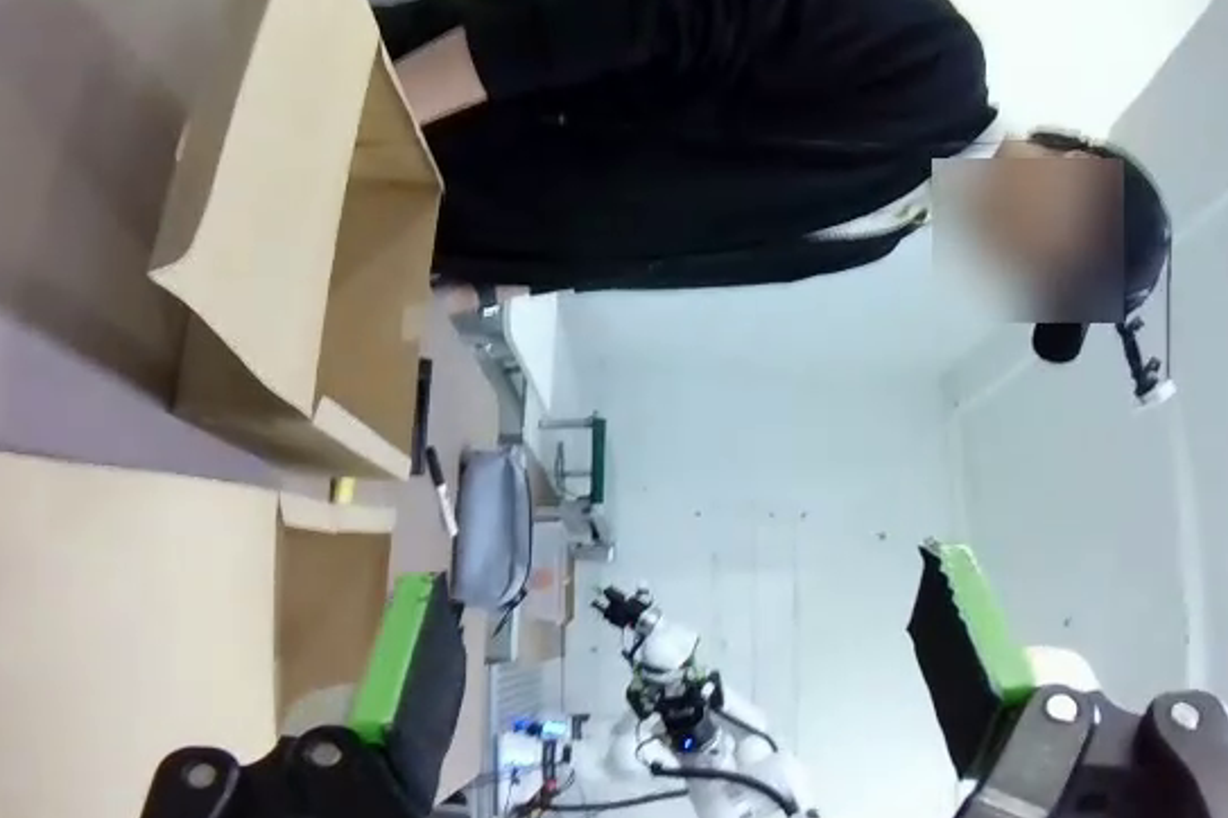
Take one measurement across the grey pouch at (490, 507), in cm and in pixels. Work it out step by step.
True span ≈ 21.2 cm
Endpoints: (490, 450), (490, 608)
Span in the image = 608 − 450 = 158 px
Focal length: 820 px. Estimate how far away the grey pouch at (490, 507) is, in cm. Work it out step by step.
Depth = focal length × true span ÷ span in the image = 820 × 21.2 ÷ 158 = 110.0 cm
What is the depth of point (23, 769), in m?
0.169
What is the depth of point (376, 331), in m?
0.597
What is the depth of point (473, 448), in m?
1.092
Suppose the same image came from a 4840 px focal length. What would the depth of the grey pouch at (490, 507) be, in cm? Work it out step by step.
Depth = focal length × true span ÷ span in the image = 4840 × 21.2 ÷ 158 = 649.4 cm
